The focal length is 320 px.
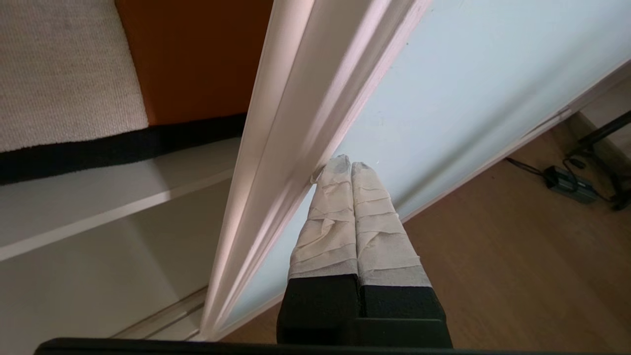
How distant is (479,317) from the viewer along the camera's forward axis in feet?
3.427

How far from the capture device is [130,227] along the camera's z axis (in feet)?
2.429

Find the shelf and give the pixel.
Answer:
(98, 196)

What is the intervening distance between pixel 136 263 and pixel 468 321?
973 millimetres

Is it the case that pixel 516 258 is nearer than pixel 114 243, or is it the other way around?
pixel 114 243

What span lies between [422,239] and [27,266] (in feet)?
3.521

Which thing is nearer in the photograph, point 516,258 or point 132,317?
point 132,317

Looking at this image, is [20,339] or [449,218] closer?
[20,339]

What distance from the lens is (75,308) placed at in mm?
623

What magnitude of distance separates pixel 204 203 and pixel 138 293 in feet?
0.833

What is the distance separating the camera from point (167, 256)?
0.732 metres

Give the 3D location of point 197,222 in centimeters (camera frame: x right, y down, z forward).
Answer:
(-29.8, 10.0, 80.0)

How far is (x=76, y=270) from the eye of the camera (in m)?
0.657

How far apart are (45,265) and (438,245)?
1109 millimetres

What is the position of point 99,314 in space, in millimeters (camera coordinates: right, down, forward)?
(-431, 261, 632)

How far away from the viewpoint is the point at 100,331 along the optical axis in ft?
2.025

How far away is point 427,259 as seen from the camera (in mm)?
1091

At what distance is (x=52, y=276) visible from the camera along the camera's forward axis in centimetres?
63.9
